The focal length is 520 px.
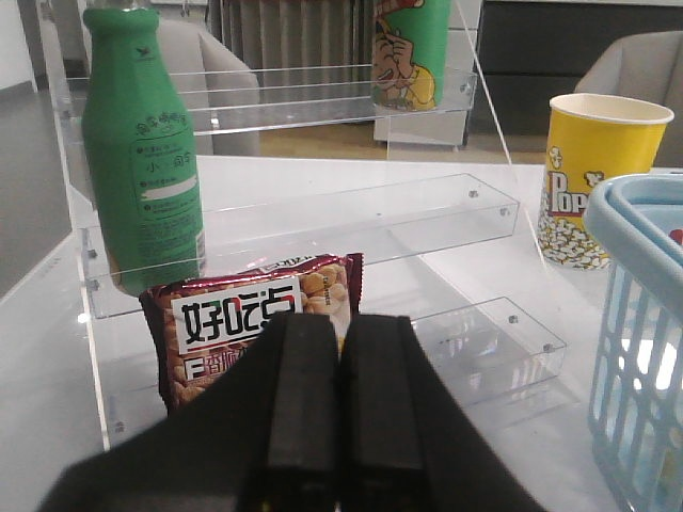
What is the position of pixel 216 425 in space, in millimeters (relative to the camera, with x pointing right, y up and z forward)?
(-18, -27, 74)

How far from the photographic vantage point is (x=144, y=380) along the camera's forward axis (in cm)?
43.4

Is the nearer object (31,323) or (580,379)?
(580,379)

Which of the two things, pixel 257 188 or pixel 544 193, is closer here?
pixel 544 193

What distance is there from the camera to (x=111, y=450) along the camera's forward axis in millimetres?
67

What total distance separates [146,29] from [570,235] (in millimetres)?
489

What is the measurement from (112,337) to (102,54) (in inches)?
10.74

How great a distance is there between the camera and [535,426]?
39.5 cm

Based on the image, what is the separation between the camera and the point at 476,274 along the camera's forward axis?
0.595 meters

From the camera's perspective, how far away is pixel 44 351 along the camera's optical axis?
0.463 metres

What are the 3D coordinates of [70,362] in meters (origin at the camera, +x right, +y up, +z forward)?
(-0.232, -0.111, 0.450)

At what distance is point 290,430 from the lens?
75 mm

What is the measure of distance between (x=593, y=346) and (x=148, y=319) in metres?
0.387

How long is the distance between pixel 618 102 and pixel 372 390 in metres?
0.622

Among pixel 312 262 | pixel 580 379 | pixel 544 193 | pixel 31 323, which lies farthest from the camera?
pixel 544 193

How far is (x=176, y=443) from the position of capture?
0.069 m

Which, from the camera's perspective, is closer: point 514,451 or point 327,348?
point 327,348

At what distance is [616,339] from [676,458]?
0.075 meters

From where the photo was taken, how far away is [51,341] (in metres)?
0.475

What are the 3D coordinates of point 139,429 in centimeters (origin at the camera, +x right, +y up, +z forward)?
(-14.9, -14.4, 38.6)

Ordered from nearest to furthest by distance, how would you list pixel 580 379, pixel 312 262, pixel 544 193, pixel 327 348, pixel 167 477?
pixel 167 477, pixel 327 348, pixel 312 262, pixel 580 379, pixel 544 193

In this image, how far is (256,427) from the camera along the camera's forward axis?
74 mm

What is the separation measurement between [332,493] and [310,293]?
0.988 ft
